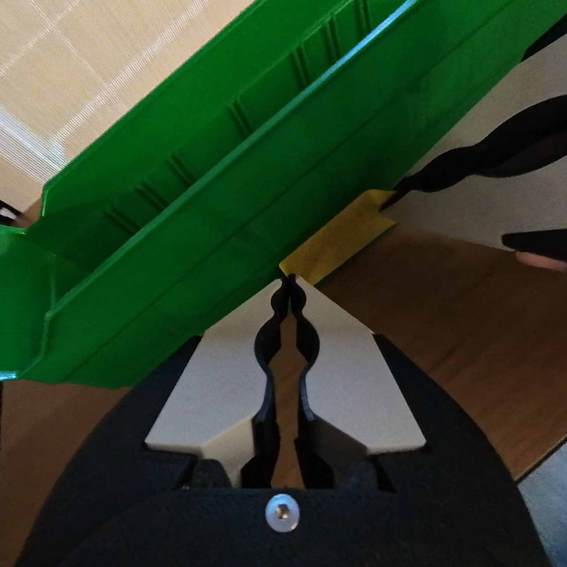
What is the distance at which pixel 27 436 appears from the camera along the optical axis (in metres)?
0.229

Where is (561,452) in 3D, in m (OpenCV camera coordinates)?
(0.904, 0.551, 0.891)

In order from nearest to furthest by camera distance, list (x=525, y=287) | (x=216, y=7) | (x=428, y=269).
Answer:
1. (x=525, y=287)
2. (x=428, y=269)
3. (x=216, y=7)

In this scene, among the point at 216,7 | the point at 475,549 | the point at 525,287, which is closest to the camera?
the point at 475,549

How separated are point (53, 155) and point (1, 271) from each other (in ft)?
1.425

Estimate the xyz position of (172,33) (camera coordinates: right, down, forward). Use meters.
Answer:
(-0.158, -0.358, 0.466)

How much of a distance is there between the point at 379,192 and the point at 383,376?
0.094m

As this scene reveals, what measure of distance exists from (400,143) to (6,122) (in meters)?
0.532

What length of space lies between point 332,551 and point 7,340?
0.137 metres

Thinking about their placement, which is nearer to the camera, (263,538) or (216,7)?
(263,538)

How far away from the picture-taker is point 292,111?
100 mm

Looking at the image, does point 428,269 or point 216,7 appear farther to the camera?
point 216,7

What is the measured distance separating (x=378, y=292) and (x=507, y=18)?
0.391 feet

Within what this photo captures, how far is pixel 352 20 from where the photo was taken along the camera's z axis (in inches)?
7.12

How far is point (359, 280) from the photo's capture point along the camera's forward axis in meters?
0.173

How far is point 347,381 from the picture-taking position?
0.252 ft

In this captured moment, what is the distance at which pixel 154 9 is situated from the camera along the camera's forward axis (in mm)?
442

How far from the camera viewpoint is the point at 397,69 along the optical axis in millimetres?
109

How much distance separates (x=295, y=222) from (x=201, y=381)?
8.2cm

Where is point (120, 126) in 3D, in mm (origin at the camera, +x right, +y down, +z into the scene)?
(-84, -80, 163)

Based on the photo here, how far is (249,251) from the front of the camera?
13.1 cm

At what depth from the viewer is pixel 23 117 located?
0.432m
